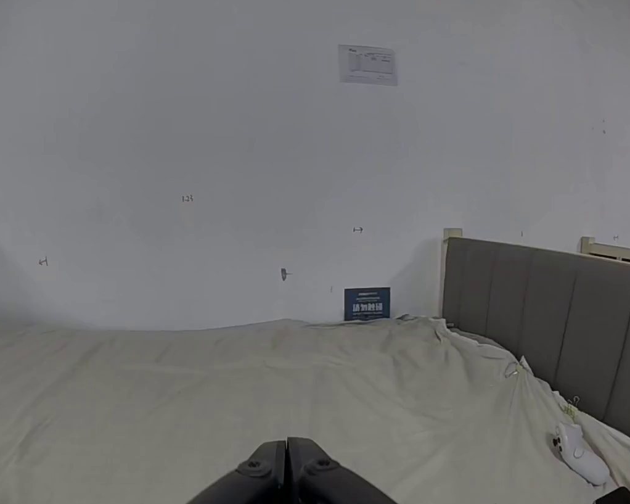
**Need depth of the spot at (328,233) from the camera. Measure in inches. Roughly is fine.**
50 inches.

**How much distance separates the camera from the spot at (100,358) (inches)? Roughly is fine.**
33 inches.

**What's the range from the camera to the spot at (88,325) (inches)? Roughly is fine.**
46 inches.

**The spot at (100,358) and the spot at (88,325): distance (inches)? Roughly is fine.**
18 inches.

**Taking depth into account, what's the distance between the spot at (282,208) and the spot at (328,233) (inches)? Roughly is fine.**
7 inches.

